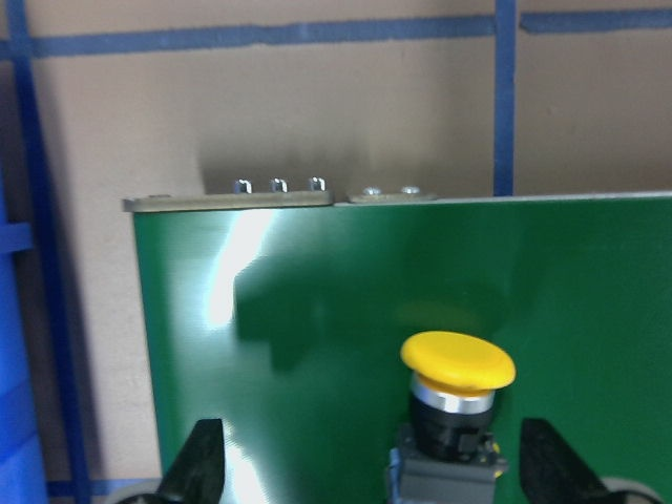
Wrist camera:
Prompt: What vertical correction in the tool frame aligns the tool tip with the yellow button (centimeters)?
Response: up by 1.4 centimetres

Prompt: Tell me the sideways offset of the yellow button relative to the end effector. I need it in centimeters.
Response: right by 3.3 centimetres

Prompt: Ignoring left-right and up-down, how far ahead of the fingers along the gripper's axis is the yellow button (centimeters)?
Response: 2.6 centimetres

